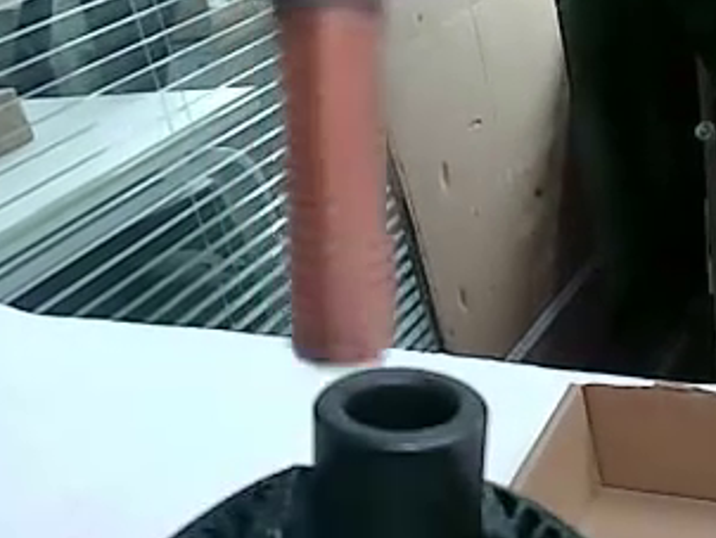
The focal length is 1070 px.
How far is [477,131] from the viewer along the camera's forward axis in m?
1.283

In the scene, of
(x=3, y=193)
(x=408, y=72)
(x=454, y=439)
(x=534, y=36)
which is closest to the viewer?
(x=454, y=439)

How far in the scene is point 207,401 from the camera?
0.554 metres

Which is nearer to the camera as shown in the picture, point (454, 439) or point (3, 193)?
point (454, 439)

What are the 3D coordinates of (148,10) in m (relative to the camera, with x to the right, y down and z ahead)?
(-0.184, -0.227, 0.982)

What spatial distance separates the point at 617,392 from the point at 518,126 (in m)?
0.992

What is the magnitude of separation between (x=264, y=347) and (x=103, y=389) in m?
0.090

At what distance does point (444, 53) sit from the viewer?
48.09 inches

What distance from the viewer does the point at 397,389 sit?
0.460ft

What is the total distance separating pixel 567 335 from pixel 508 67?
1.270 ft

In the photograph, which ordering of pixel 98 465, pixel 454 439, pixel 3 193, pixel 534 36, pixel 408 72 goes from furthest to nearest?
1. pixel 534 36
2. pixel 408 72
3. pixel 3 193
4. pixel 98 465
5. pixel 454 439

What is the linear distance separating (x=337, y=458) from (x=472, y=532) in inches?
0.80

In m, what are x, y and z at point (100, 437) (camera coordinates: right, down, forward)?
(-0.130, 0.086, 0.548)

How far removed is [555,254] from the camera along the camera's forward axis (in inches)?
57.26

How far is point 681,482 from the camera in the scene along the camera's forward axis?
40.0 centimetres

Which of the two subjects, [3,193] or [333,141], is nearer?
[333,141]

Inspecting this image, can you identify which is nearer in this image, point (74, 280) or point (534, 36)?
point (74, 280)

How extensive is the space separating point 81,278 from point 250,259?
0.218 metres

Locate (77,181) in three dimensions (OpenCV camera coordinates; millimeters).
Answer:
(-233, -72, 916)

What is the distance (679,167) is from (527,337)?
59.0 centimetres

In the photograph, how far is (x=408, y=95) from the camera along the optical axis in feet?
3.835

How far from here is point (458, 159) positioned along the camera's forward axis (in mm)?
1250

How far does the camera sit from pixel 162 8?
3.258ft
